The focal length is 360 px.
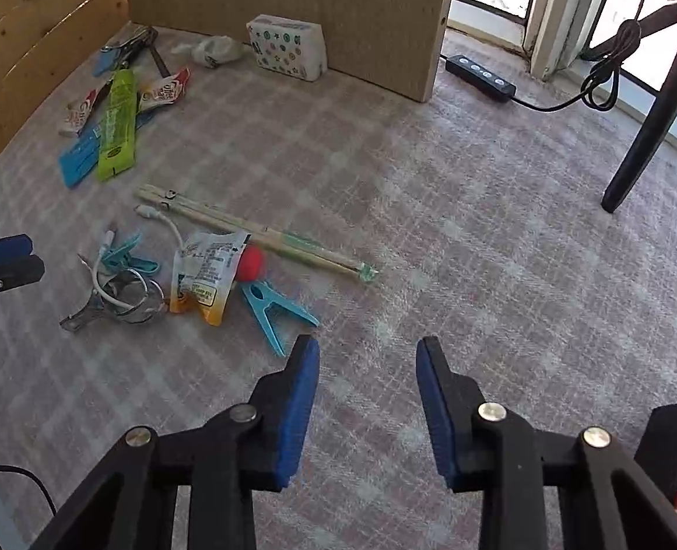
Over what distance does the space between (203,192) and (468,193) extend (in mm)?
193

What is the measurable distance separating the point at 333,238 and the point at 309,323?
0.057 m

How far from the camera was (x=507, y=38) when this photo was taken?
10.66 inches

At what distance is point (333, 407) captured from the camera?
0.190 m

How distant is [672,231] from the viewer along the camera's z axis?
194 millimetres

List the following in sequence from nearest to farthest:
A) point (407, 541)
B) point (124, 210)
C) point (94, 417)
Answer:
point (407, 541) < point (94, 417) < point (124, 210)

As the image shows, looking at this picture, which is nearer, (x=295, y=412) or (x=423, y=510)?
(x=295, y=412)

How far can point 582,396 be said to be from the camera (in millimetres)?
169

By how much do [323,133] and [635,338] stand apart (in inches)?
10.75

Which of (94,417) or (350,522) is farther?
(94,417)

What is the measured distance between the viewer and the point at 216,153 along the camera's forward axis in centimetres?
26.9

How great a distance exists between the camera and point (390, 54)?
24.3 cm

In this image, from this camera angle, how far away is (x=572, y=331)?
0.606 ft

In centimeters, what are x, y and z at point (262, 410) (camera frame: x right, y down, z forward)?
(-1.9, 3.4, 8.4)

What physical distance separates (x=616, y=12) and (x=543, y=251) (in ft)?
0.841

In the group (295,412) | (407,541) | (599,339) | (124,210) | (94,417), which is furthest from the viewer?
(124,210)

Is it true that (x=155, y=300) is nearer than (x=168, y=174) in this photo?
Yes

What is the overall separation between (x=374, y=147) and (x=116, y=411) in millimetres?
266

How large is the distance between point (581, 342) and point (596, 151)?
0.165 metres

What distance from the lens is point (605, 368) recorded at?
172 mm

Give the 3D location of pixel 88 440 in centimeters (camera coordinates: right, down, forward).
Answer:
(-18.4, 12.2, 19.4)

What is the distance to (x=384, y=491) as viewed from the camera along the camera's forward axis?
0.169 m

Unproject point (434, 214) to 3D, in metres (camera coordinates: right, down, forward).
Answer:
(0.062, -0.039, 0.225)
